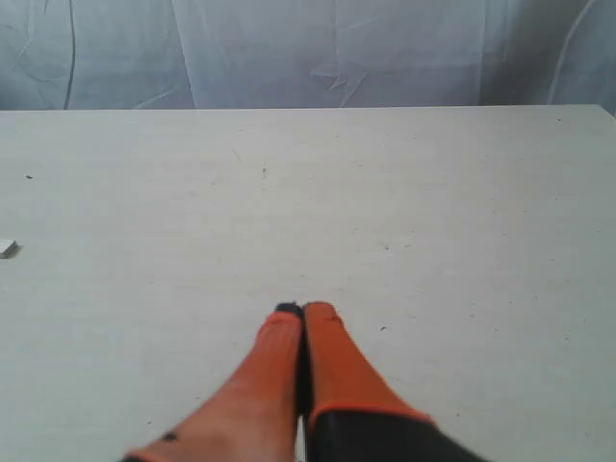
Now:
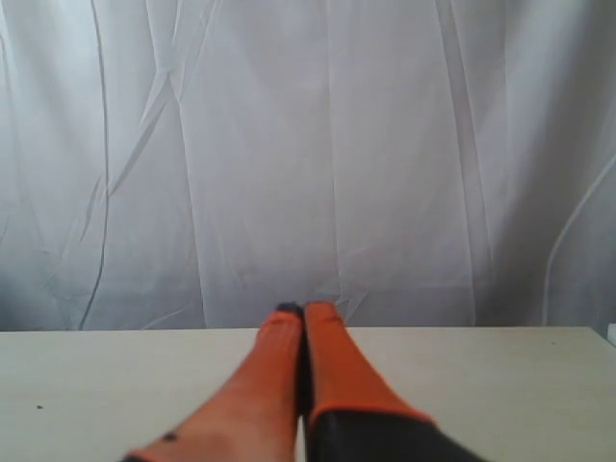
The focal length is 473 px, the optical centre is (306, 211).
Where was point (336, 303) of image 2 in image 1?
[332, 86]
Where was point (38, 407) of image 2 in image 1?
[28, 177]
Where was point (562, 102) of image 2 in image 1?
out of view
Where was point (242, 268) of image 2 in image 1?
[229, 45]
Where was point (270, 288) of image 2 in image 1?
[262, 69]
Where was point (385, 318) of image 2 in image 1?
[383, 101]
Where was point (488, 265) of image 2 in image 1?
[502, 39]
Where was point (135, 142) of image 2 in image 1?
out of view
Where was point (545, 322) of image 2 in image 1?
[550, 104]
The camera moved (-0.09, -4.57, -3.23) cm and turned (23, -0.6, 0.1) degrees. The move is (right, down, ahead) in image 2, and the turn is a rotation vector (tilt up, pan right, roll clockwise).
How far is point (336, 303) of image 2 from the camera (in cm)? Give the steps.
Same point in image 1: (332, 86)
Lens distortion: small
Without the rotation = (332, 86) rotated by (-23, 0.6, -0.1) degrees = (336, 279)
Shift in y = 279 - 303 = -24 px
Pixels from centre = 279 - 211 = 68 px
Depth = (focal length * move down - pixels from centre * move ahead) / shift = (473 * (-4.57) - 68 * (-3.23)) / (-24) = (-2161.61 - (-219.64)) / (-24) = -1941.97 / (-24) = 80.9 cm
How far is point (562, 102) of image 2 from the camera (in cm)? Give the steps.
Same point in image 1: out of view, so can't triangulate
Depth ≈ 69.7 cm
